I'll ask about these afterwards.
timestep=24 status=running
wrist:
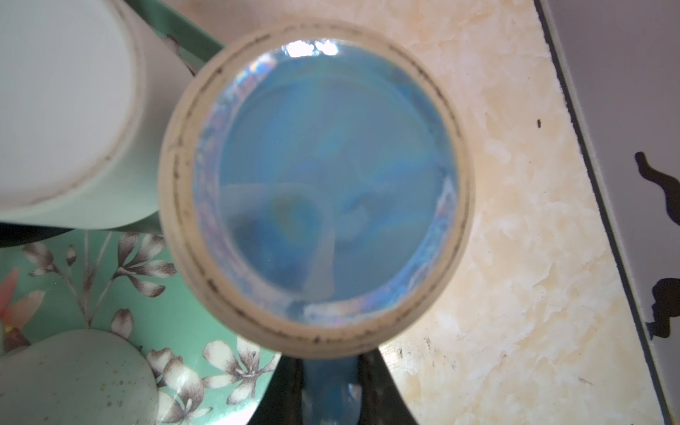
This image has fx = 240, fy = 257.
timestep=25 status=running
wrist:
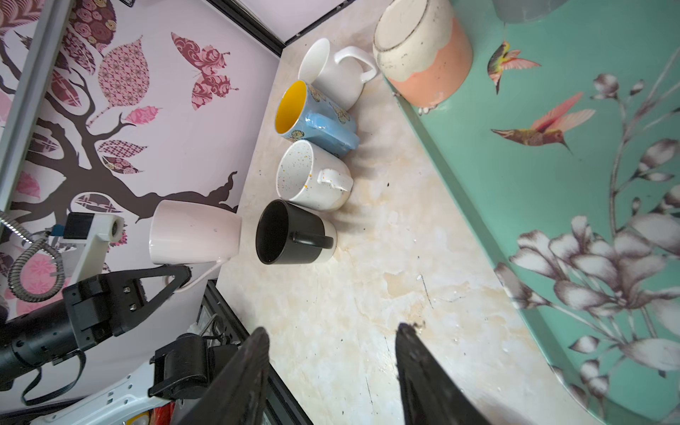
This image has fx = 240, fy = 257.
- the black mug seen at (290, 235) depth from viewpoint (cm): 31.1
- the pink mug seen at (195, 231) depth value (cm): 30.2
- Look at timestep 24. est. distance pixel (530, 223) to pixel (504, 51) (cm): 13.8
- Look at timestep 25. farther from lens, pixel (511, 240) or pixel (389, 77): pixel (389, 77)
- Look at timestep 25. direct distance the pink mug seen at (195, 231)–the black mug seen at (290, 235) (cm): 12.0
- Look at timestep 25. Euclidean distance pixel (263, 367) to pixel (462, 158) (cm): 27.1
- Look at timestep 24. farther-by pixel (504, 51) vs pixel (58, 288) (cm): 5.4
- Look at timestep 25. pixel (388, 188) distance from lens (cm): 33.8
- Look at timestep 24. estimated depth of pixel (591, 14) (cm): 22.0
